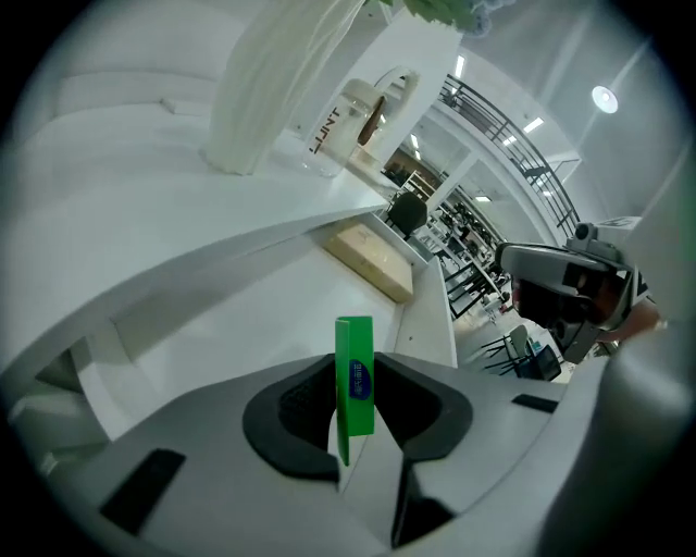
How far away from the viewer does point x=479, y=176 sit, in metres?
Roughly 3.255 m from the viewpoint.
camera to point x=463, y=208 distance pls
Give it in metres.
Around 3.456 m.
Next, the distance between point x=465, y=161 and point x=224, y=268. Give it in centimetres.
Around 448.8 cm, point to point.
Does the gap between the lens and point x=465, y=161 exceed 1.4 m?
yes
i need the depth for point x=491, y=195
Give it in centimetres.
Somewhere near 337.8 cm.
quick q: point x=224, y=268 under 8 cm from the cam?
no
